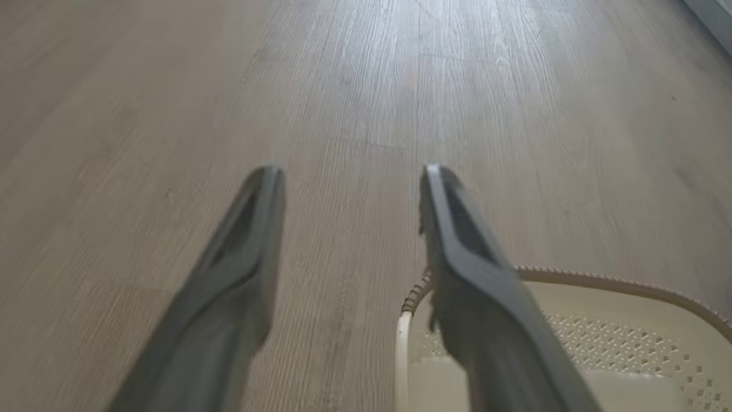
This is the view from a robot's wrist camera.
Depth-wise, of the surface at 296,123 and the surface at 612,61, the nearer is the surface at 296,123.
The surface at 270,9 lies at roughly 1198 millimetres from the camera.
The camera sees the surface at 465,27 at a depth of 1222 millimetres.
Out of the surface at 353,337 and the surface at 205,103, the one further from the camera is the surface at 205,103.
